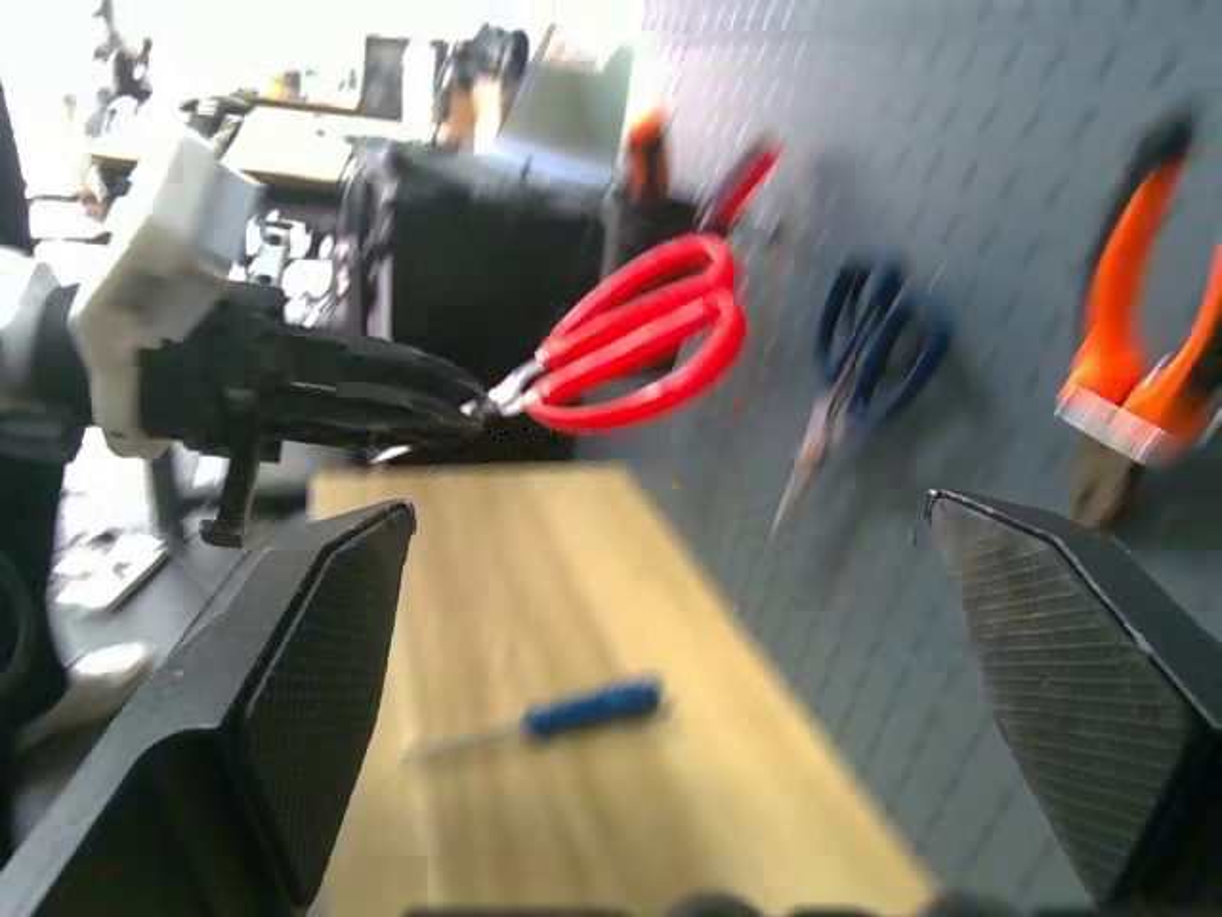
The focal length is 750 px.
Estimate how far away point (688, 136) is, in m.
0.580
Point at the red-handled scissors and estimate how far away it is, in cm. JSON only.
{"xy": [631, 323], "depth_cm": 26.4}
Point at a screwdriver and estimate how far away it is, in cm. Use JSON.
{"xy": [631, 698], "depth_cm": 45.4}
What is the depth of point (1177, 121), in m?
0.248
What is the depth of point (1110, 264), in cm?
25.7
